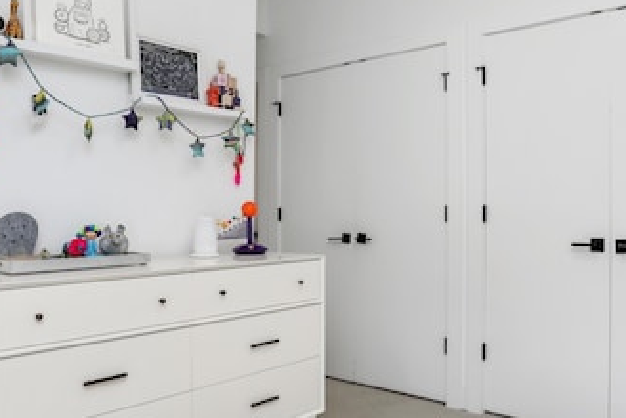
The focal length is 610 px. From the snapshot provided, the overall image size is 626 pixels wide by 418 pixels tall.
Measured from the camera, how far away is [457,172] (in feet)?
10.6

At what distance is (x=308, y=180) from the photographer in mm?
3968

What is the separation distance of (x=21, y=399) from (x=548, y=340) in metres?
2.30

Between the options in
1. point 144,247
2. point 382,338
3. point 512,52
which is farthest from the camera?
point 382,338

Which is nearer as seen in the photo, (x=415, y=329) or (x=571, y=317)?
(x=571, y=317)

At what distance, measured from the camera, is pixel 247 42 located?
297 centimetres

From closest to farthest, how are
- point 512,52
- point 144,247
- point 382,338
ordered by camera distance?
point 144,247 < point 512,52 < point 382,338

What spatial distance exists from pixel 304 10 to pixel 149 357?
107 inches

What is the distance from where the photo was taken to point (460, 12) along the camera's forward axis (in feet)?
10.7

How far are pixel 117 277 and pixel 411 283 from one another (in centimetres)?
195

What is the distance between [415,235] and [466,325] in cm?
58

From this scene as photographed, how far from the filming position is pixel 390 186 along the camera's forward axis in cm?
356

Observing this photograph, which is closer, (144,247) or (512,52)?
(144,247)

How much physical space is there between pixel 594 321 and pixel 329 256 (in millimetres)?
1648

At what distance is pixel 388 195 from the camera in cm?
357

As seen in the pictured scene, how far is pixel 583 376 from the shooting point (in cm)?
282

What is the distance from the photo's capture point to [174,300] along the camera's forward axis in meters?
2.07

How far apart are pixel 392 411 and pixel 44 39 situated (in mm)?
2368

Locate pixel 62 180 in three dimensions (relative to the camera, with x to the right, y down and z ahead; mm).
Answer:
(-920, -103, 2318)

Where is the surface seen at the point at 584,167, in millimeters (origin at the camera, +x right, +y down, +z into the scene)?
(1273, -194, 2816)

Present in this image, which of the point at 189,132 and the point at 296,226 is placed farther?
the point at 296,226

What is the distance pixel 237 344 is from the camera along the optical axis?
7.45ft

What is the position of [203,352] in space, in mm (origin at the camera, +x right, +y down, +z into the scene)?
(-381, 504, 2157)
